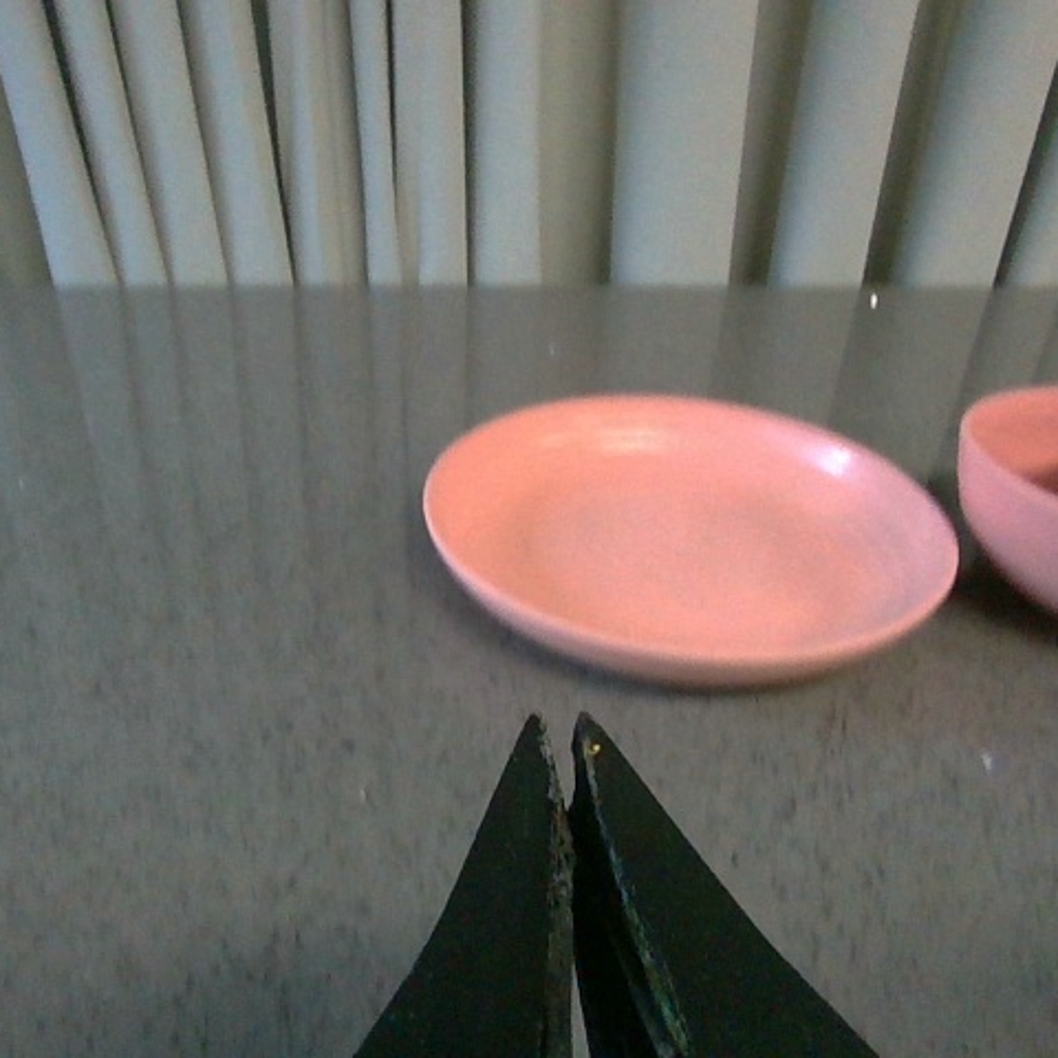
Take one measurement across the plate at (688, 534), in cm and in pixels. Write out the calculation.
True size ~ 18.3 cm
Opposite edges: (423, 514), (956, 567)
Size in the image = sqrt((956 - 423)**2 + (567 - 514)**2) = 536 px
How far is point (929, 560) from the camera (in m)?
0.305
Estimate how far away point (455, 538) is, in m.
0.327
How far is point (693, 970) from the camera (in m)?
0.064
